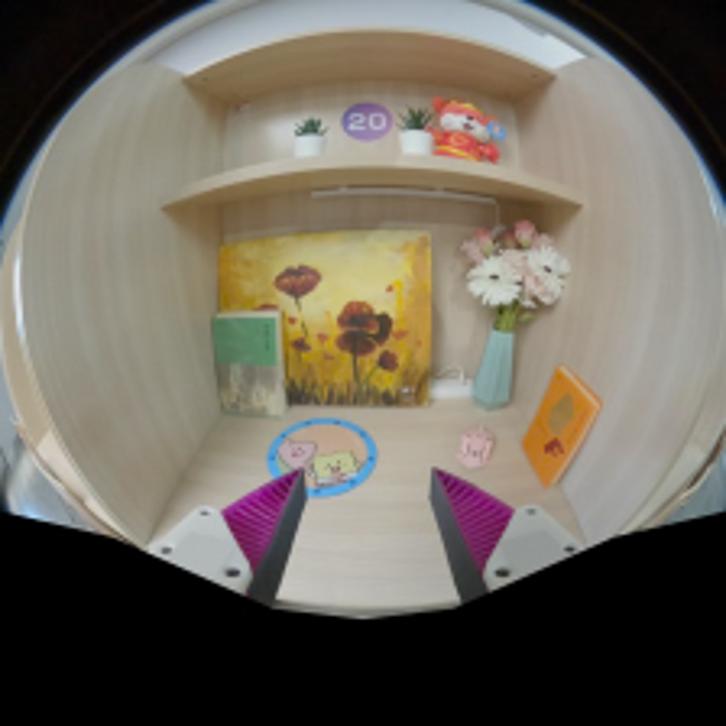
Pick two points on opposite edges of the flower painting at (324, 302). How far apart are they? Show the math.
True span: about 38.5 cm
Endpoints: (324, 234), (324, 403)
Span in the image = 403 - 234 = 169 px
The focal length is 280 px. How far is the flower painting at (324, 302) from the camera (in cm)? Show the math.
Depth = focal length * true span / span in the image = 280 * 38.5 / 169 = 63.8 cm
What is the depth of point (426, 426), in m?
0.607
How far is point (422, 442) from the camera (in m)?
0.560
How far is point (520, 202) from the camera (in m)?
0.510
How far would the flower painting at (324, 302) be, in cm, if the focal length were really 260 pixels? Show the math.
Depth = focal length * true span / span in the image = 260 * 38.5 / 169 = 59.2 cm
